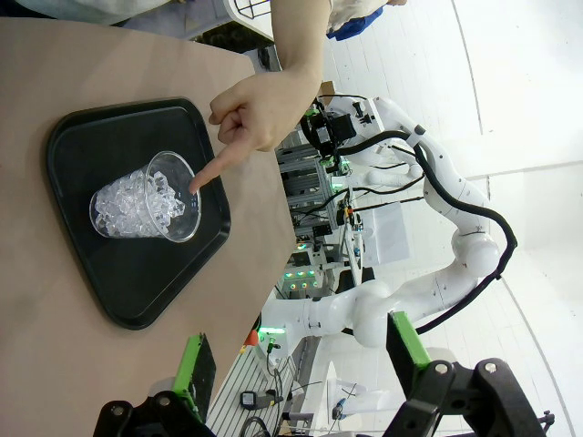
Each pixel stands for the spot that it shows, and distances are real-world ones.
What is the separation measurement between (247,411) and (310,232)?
214.6cm

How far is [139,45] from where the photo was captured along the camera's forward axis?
40.0cm

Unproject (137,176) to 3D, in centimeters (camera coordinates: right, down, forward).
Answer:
(-16.3, -6.1, 30.1)

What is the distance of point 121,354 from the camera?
33.7 centimetres

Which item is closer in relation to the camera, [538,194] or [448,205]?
[448,205]

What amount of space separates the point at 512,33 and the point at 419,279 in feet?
12.374

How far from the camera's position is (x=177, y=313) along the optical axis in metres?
0.457

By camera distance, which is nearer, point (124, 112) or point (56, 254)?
point (56, 254)

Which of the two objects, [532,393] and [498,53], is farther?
[498,53]

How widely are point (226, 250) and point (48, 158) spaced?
403 millimetres

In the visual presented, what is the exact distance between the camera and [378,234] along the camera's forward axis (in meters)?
2.727

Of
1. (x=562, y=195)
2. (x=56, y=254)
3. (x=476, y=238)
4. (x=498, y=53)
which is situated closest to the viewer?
(x=56, y=254)

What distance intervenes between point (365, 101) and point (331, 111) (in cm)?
8.1

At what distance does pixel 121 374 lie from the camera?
330 millimetres

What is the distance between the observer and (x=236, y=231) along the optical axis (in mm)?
674

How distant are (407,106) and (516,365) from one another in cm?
305.0

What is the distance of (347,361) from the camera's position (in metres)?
3.405

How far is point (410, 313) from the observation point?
820 mm

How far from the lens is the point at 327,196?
2.561 metres

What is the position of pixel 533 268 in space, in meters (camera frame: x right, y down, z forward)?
(3.040, 0.412, 3.484)

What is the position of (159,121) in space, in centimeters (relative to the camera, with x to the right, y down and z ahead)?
(-21.2, -17.6, 45.2)

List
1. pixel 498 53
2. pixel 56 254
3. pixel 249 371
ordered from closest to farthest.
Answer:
pixel 56 254 < pixel 249 371 < pixel 498 53

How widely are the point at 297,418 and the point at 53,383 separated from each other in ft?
3.608
